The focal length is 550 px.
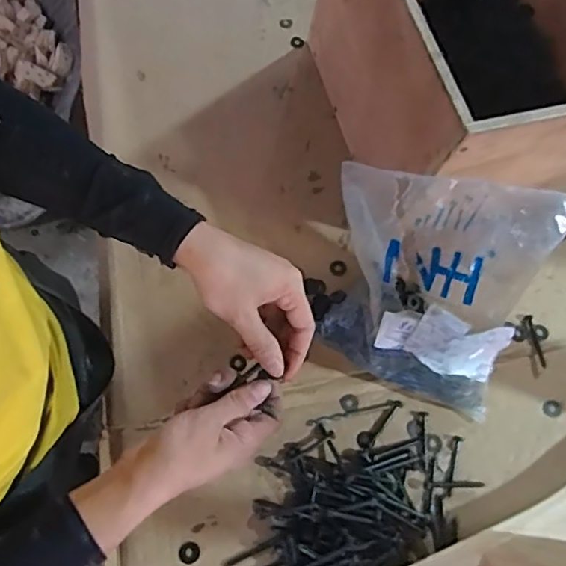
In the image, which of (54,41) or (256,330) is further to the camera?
(54,41)

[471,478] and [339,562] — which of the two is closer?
[339,562]

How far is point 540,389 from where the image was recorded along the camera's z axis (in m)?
0.665

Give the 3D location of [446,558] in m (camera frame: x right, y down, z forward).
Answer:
(0.152, 0.258, 0.559)

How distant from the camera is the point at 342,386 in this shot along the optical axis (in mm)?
631

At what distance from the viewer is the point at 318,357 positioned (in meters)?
0.638

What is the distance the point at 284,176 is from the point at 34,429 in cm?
43.9

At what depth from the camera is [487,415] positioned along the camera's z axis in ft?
2.110

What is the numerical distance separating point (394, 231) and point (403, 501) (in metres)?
0.275

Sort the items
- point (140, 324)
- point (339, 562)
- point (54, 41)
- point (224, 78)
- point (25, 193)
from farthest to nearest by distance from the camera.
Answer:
point (54, 41)
point (224, 78)
point (140, 324)
point (339, 562)
point (25, 193)

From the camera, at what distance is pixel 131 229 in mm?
420

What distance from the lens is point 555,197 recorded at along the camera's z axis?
20.58 inches

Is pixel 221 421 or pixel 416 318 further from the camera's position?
pixel 416 318

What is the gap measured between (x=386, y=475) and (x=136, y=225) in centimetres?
37.3

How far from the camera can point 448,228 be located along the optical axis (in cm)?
56.8

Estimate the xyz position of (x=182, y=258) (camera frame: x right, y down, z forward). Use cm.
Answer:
(-7.6, -1.9, 41.0)

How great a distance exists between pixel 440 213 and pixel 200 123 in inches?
13.23

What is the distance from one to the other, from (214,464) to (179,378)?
0.627 ft

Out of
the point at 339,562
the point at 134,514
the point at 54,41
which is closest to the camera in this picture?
the point at 134,514

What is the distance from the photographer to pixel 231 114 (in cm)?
73.2

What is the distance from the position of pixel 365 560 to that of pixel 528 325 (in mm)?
324

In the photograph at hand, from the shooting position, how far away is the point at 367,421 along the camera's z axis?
0.625 metres

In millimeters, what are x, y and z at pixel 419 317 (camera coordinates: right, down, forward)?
(130, 32, 554)
